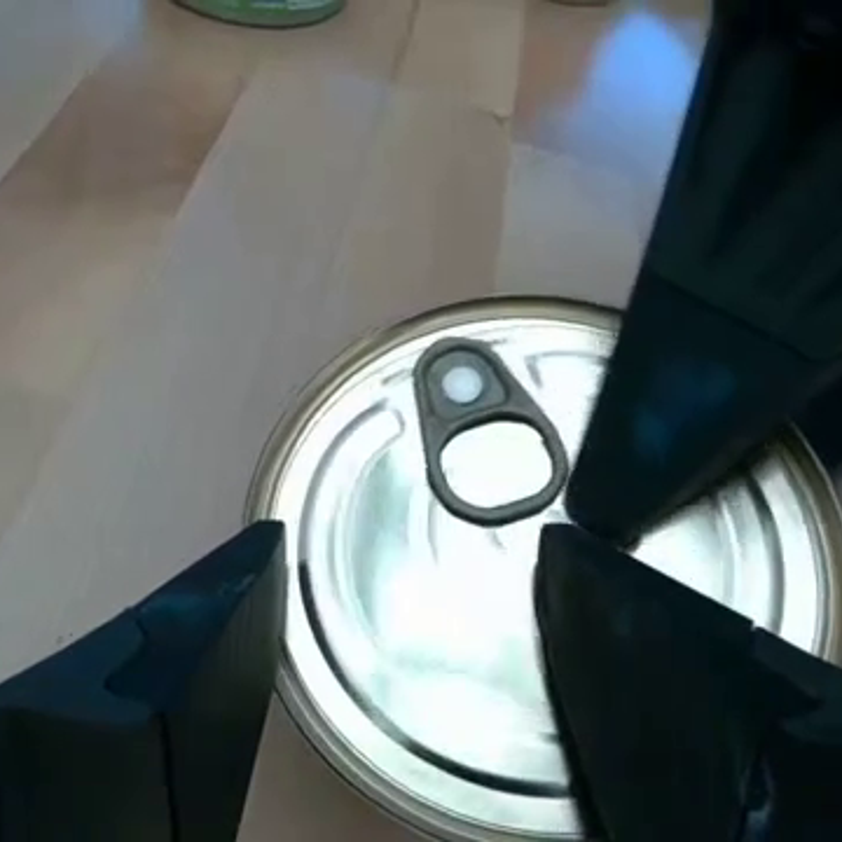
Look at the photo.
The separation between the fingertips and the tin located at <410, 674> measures 2 cm.
